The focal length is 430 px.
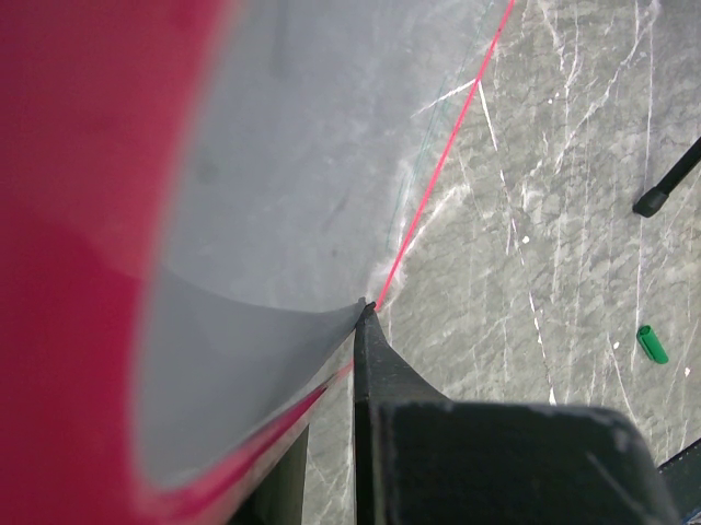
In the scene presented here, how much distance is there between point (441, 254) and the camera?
32.1 cm

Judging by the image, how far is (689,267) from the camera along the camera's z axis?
42.8cm

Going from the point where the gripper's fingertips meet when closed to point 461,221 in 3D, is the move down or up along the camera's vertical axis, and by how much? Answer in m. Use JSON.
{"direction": "up", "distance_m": 0.051}

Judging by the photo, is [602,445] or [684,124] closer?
[602,445]

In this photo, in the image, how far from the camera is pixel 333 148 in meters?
0.28

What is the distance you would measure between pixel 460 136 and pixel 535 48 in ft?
0.37

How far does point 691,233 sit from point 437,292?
1.003 feet

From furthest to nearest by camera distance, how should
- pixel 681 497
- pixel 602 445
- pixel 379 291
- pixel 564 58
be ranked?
pixel 681 497
pixel 564 58
pixel 379 291
pixel 602 445

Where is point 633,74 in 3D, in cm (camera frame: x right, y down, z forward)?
(26.8, -17.9, 39.9)

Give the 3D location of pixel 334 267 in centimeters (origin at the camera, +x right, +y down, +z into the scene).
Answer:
(-1.0, 0.2, 28.4)

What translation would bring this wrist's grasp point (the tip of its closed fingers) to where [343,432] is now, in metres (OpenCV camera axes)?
(0.002, 0.097, 0.143)

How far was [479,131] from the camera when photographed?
334 mm

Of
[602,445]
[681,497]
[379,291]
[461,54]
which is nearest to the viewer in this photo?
[602,445]

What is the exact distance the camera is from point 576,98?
14.66 inches

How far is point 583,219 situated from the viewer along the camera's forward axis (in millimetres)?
375

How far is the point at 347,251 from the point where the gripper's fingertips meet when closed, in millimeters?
143

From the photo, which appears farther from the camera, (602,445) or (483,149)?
(483,149)

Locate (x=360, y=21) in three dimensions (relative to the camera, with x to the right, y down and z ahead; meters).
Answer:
(0.008, -0.169, 0.294)

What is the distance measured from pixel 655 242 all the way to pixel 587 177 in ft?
0.35

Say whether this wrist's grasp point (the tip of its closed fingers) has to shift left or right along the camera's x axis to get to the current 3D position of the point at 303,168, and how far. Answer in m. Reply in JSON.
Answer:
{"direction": "left", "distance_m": 0.023}

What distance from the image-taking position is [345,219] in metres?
0.29

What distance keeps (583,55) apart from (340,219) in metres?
0.28

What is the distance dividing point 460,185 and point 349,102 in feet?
0.34

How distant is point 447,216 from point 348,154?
0.295 ft

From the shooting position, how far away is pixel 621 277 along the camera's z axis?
1.288 ft

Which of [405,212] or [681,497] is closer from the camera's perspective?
[405,212]

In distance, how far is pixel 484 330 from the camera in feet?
1.10
